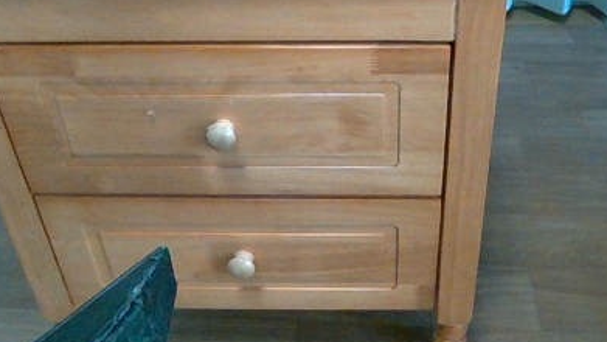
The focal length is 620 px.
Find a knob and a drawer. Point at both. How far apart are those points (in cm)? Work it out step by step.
Knob: at (239, 265), depth ≈ 57.6 cm
Drawer: at (106, 120), depth ≈ 51.2 cm
Gap in the image plane ≈ 16.6 cm
Depth gap = 57.6 - 51.2 = 6.4 cm
Straight-line distance = √(gap in the image plane² + depth gap²) = √(16.6² + 6.4²) = 17.8 cm
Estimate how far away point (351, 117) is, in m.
0.505
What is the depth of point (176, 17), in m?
0.464
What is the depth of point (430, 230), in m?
0.569
